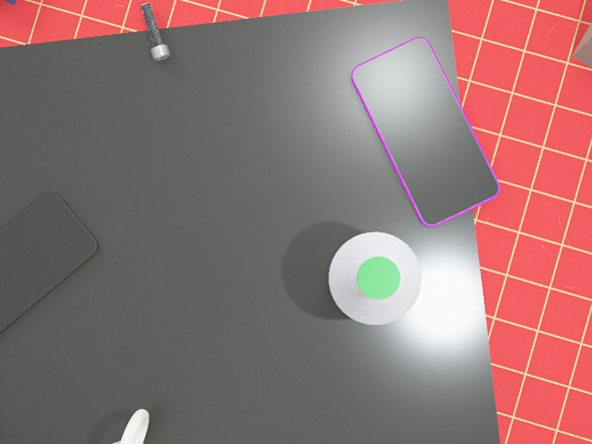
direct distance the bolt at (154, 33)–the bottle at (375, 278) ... 34.1 cm
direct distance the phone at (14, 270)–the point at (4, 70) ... 18.0 cm
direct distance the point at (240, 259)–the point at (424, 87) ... 22.0 cm
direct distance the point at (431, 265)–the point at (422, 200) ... 5.7 cm
